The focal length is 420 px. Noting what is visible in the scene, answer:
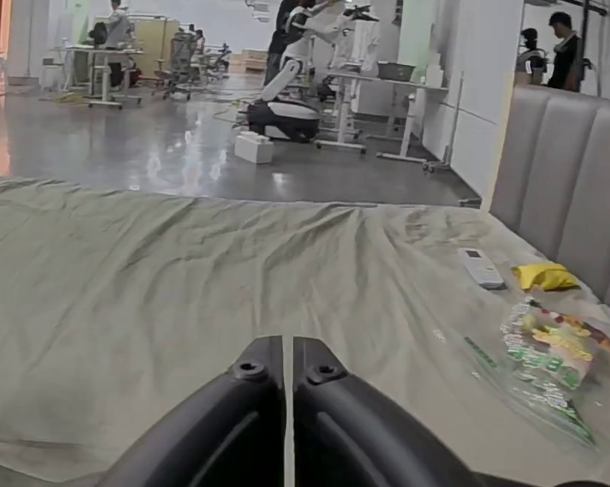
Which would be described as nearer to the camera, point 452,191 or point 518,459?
point 518,459

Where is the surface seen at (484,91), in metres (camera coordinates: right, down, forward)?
(1.296, -1.034, 2.710)

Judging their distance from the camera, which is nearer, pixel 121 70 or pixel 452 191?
pixel 452 191

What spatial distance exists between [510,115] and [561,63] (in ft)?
10.546

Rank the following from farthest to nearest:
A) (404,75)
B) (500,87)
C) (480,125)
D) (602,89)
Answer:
1. (602,89)
2. (404,75)
3. (480,125)
4. (500,87)

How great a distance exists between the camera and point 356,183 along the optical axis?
300.4 centimetres

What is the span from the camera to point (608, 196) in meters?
0.647

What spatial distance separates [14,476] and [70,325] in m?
0.239

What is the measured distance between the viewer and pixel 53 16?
5.283 meters

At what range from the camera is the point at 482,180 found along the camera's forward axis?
2.761 m

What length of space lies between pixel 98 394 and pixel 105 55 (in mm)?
5770

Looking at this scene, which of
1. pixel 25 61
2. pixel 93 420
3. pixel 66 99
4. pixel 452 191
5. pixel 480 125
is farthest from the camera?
pixel 25 61

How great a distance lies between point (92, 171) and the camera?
8.672 ft

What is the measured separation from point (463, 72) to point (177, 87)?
15.033 feet

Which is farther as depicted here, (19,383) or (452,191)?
(452,191)

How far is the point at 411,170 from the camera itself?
3.517 m

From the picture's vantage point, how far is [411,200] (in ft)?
9.061

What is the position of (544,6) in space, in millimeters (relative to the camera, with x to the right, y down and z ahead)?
(5200, -4755, 7081)

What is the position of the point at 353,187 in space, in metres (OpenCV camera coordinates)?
(0.336, -0.386, 2.914)

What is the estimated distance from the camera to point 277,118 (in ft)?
12.606

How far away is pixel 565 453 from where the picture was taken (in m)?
0.381

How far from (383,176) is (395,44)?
9.554 ft

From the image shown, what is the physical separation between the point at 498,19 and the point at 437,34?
4.275 feet
